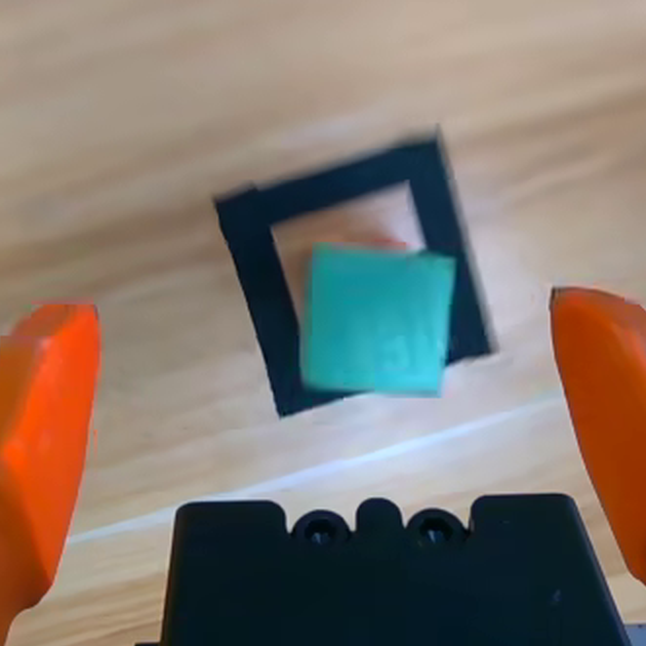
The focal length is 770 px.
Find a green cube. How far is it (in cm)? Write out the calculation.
Pixel: (379, 303)
Opposite edges: (306, 315), (448, 327)
Span in pixels = √((448 - 306)² + (327 - 315)²) = 143 px
Physical span ≈ 4.9 cm
Distance from the camera = focal length × physical span / span in pixels = 770 × 4.9 / 143 = 26.4 cm
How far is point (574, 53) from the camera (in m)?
0.335
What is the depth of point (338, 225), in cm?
34.2
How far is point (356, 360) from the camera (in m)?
0.267
